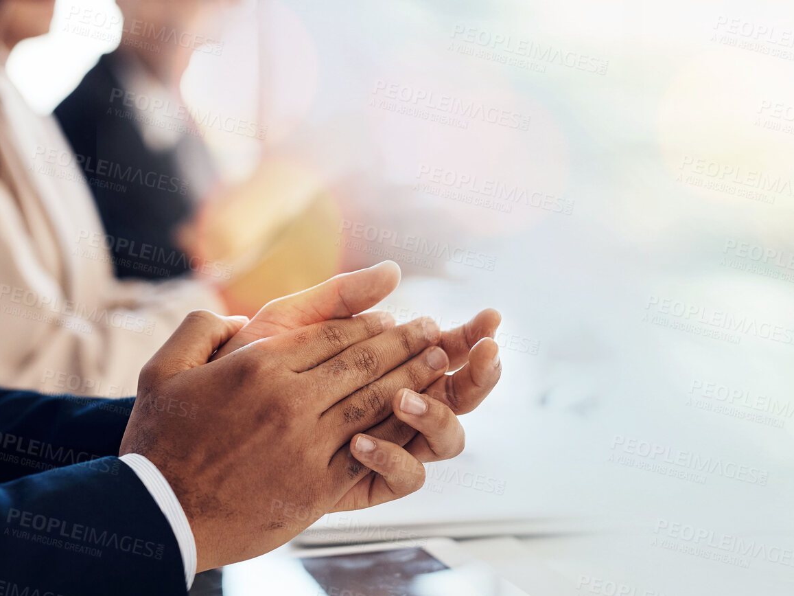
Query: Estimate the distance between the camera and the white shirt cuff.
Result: 40.1 cm
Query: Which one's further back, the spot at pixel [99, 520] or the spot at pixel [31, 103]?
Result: the spot at pixel [31, 103]
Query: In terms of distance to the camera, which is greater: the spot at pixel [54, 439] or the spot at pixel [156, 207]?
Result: the spot at pixel [156, 207]
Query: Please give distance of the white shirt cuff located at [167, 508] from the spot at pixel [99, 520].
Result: 2.8 cm
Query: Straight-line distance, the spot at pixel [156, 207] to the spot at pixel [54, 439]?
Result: 29.5 cm
